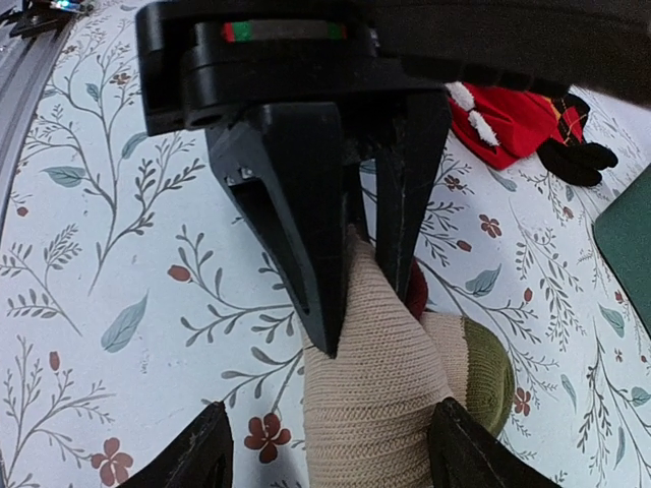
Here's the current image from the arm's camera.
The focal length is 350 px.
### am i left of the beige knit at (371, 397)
Yes

